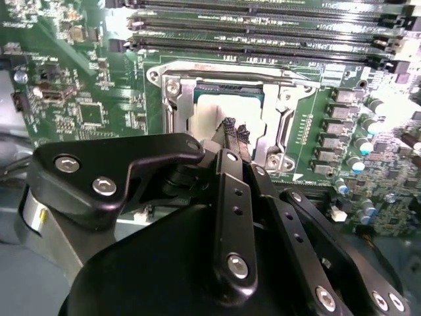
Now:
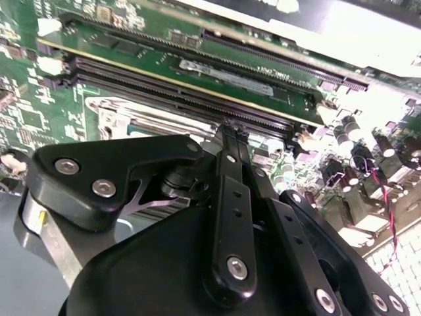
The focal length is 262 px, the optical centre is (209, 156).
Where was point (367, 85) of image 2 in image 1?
out of view
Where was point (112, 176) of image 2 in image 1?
on the gripper
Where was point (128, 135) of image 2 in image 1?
[195, 101]
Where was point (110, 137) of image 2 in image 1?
[175, 111]
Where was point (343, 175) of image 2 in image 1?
out of view
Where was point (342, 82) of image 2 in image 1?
out of view
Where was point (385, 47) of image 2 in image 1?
out of view
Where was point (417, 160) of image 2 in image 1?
out of view
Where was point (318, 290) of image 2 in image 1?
on the gripper
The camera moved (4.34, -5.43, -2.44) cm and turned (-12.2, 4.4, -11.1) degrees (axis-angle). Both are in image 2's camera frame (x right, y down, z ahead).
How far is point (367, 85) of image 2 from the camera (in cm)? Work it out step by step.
Match in image 1: out of view, so can't triangulate
Depth by eye ~ 12.9 cm
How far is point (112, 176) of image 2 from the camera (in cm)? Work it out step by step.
Match in image 1: it moves with the camera, so can't triangulate
Depth by eye ~ 7.7 cm
